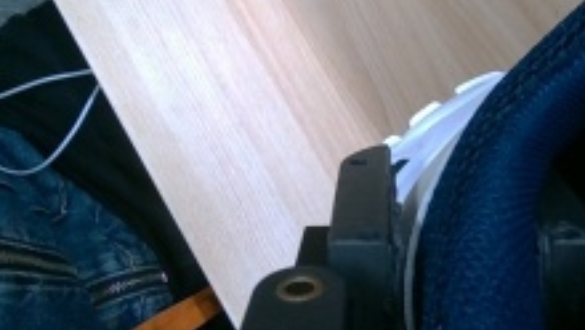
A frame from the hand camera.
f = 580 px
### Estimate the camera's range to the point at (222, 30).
33.1cm.

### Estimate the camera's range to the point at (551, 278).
7.1cm.

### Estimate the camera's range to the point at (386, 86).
30.8cm.

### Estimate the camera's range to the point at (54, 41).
43.7cm.

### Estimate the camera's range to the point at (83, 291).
34.0cm.

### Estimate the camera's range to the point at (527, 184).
7.3cm.

